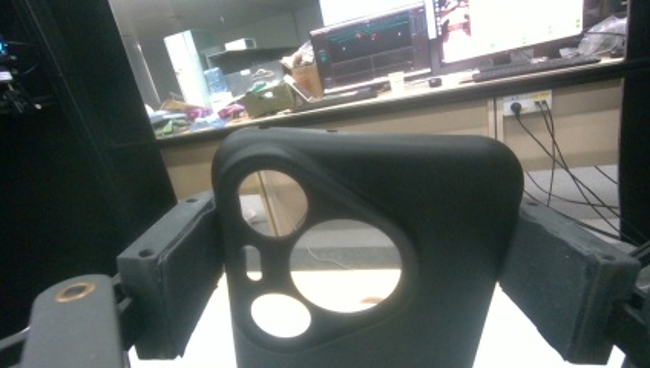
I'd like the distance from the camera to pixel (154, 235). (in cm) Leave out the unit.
7.5
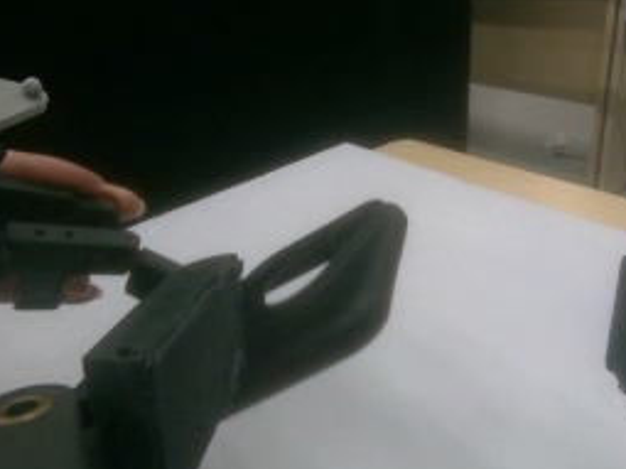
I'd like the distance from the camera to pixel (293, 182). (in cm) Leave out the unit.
58.3
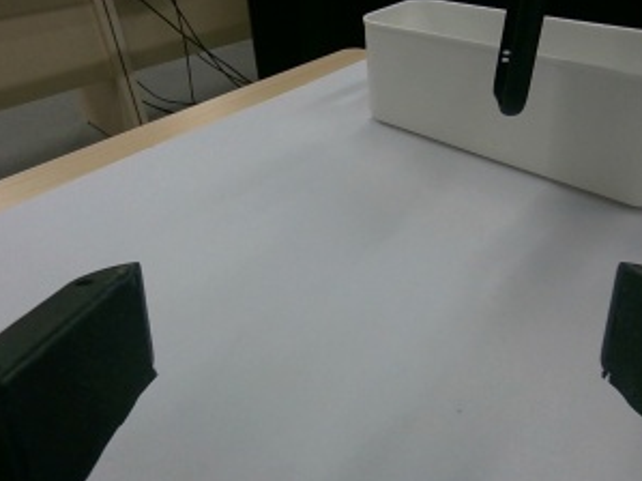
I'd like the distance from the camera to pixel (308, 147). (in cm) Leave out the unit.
43.3
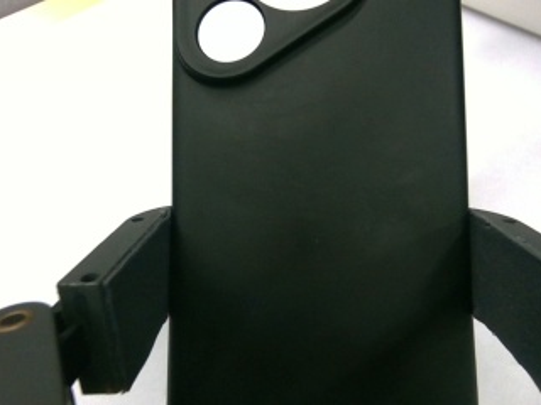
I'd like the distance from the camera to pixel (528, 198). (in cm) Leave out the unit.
18.9
